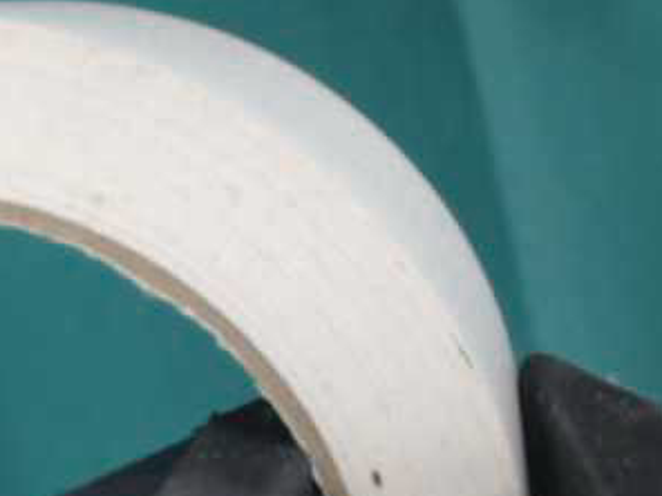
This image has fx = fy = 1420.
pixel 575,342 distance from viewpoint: 33.9 cm
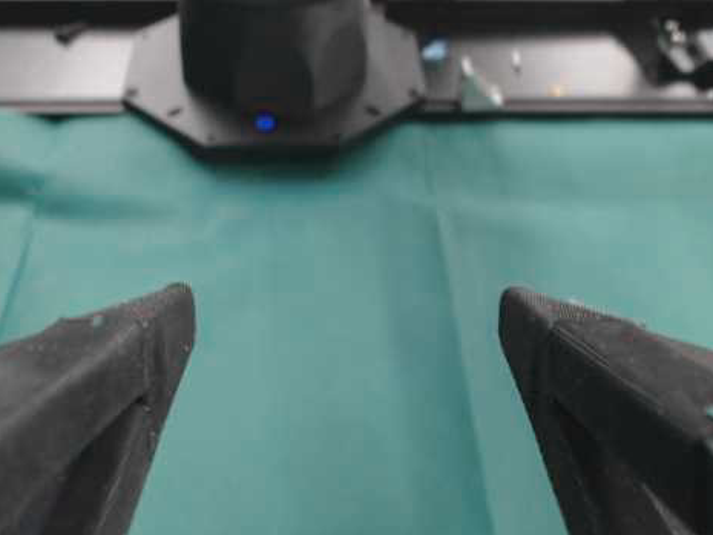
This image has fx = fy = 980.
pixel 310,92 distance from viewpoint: 63.2 cm
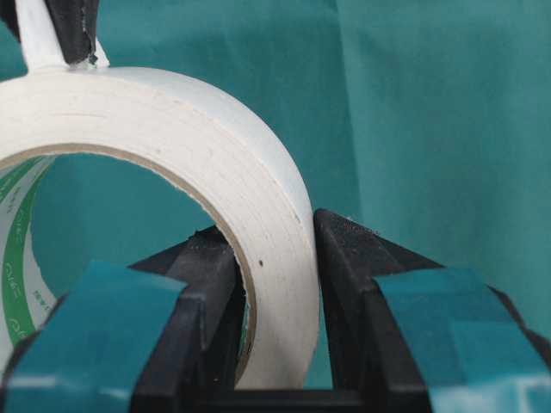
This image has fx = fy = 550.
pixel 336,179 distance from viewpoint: 35.5 cm
